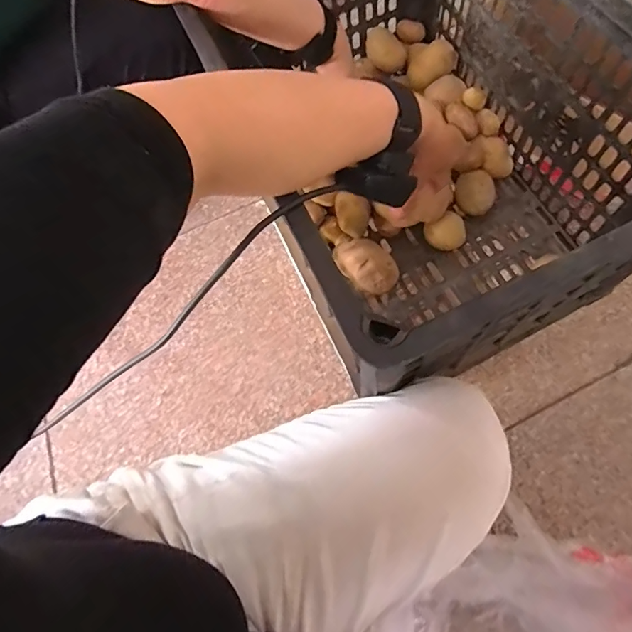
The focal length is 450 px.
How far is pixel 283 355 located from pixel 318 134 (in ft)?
2.008

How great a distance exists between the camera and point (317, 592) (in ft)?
1.284

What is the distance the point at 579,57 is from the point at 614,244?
0.846 ft

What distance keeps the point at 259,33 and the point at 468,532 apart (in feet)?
1.579

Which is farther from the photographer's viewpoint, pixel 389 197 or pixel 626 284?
pixel 626 284

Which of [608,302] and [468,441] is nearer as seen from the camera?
[468,441]

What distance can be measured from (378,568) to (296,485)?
0.280 feet

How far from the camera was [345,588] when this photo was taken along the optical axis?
1.272 feet

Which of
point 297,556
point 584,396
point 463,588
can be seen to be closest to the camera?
point 297,556

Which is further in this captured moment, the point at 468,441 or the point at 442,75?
the point at 442,75

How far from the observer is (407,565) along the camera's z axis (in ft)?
1.223

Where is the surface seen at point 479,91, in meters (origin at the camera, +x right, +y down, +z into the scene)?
(0.216, -0.298, 0.547)

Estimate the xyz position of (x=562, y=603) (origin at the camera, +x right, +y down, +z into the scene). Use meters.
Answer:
(0.322, 0.364, 0.635)

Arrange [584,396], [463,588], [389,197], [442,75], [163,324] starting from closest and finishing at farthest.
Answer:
[389,197]
[442,75]
[463,588]
[584,396]
[163,324]

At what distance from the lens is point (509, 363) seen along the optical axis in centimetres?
78.3

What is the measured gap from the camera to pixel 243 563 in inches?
15.58

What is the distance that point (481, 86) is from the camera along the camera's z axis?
54.8 cm

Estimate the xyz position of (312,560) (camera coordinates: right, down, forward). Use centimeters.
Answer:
(0.0, 18.0, 38.3)

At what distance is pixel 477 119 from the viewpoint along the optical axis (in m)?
0.560

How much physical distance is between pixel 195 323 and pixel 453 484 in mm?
651

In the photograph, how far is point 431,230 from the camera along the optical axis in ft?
1.805

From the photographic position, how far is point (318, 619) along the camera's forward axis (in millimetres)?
401

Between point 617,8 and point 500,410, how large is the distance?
1.988ft
